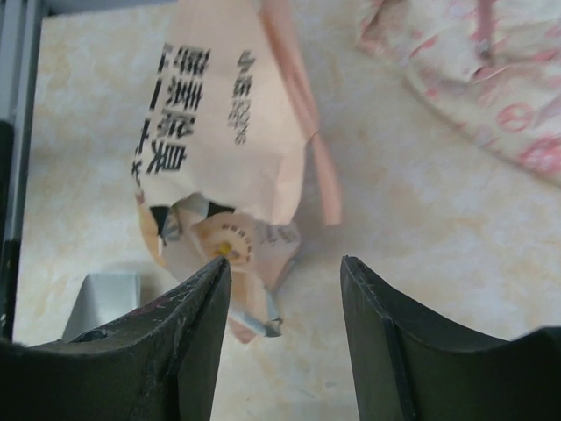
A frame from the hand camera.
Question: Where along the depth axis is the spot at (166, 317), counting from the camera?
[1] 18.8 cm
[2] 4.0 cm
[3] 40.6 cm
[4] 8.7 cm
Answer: 4

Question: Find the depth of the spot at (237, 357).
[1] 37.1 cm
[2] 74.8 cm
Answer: 1

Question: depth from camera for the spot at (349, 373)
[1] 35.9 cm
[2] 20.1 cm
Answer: 1

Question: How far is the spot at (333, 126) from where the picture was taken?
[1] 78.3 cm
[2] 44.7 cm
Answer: 2

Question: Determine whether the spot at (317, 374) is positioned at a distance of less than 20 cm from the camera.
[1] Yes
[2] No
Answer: 2

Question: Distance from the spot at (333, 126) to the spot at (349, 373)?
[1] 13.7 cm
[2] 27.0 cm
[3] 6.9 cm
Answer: 2

